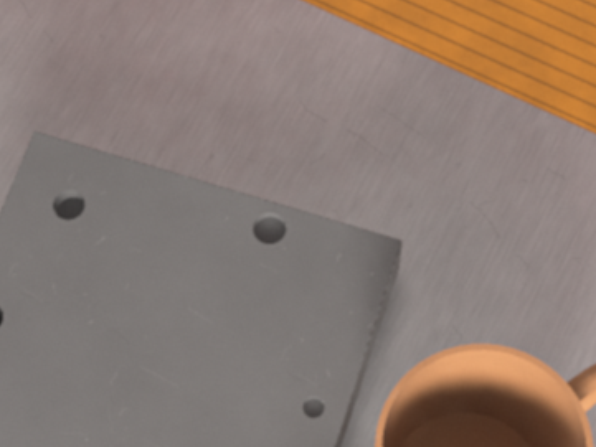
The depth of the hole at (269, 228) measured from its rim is 6 millimetres.
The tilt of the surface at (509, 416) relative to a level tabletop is 83 degrees.
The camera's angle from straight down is 21 degrees.
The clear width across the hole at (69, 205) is 16 millimetres.
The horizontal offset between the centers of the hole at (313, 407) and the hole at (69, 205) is 155 millimetres.
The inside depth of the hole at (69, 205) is 9 millimetres.
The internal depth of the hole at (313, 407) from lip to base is 3 millimetres.
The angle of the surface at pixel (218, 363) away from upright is 90 degrees.
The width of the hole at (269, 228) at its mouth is 16 millimetres.
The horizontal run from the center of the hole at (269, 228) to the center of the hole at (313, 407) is 91 millimetres.
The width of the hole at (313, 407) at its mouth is 10 millimetres.
